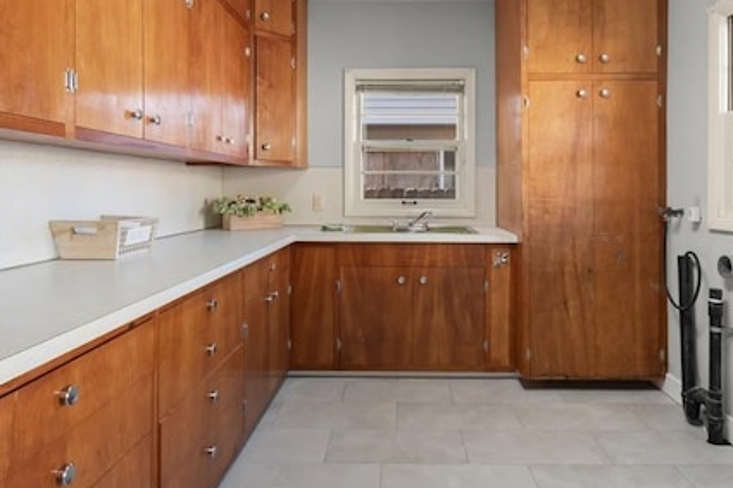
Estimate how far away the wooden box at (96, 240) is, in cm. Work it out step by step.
Edge pixels: (51, 237), (154, 237)
Physical size ≈ 38.0 cm
Size in the image = 154 − 51 = 103 px
Focal length ≈ 530 px
Distance from the camera = focal length × physical size ÷ size in the image = 530 × 38.0 ÷ 103 = 195.5 cm
